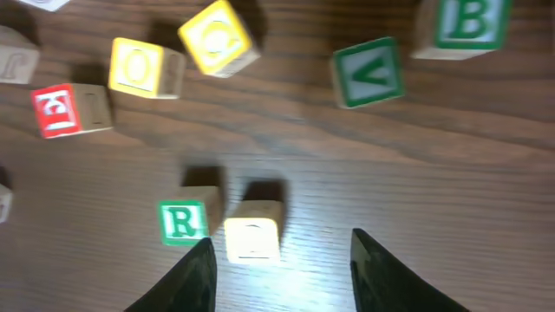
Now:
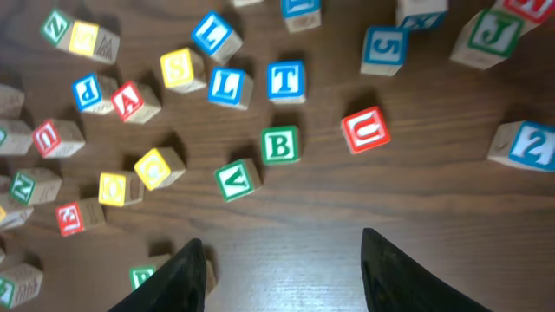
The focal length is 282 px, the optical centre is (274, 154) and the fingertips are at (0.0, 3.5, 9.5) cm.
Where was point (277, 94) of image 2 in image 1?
out of view
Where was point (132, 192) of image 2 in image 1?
[168, 78]
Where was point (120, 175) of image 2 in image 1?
[152, 45]
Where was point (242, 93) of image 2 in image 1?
out of view
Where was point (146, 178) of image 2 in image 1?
[200, 53]
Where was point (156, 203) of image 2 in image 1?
[201, 104]
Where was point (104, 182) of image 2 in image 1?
[121, 54]
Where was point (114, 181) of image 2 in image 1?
[140, 54]
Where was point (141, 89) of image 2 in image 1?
out of view
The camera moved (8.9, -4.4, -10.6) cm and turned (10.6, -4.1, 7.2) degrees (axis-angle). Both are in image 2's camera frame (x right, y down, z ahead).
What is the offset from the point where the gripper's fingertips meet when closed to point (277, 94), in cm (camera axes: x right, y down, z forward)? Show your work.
Match in image 1: out of view, so can't triangulate
Depth by eye ≈ 23.8 cm
Right of the camera = (x − centre x) × depth / focal length = (277 − 274) × 23.8 / 282 = 0.3 cm
Down from the camera = (y − centre y) × depth / focal length = (94 − 154) × 23.8 / 282 = -5.1 cm
Offset = (right, down, depth) − fingertips = (0.3, -5.1, 23.8) − (0.0, 3.5, 9.5) = (0.3, -8.6, 14.3) cm
Is that point where the fingertips would close? no
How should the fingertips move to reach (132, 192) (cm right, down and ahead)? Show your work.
Match in image 1: (168, 78)
Lens distortion: small
With the camera's turn undone = (168, 78) rotated by (-10.6, 4.1, -7.2) degrees = (188, 145)
Parallax in x = 188 − 132 = 56 px
Pixels from centre = 188 − 274 = -86 px
Depth = (focal length × move right − pixels from centre × move ahead) / parallax = (282 × 8.9 − (-86) × (-10.6)) / 56 = (2509.8 − 911.6) / 56 = 1598.2 / 56 = 28.5 cm
Right of the camera = (x − centre x) × depth / focal length = (132 − 274) × 28.5 / 282 = -14.4 cm
Down from the camera = (y − centre y) × depth / focal length = (192 − 154) × 28.5 / 282 = 3.8 cm
Offset = (right, down, depth) − fingertips = (-14.4, 3.8, 28.5) − (0.0, 3.5, 9.5) = (-14.4, 0.3, 19.0) cm
Is that point where the fingertips would close? no
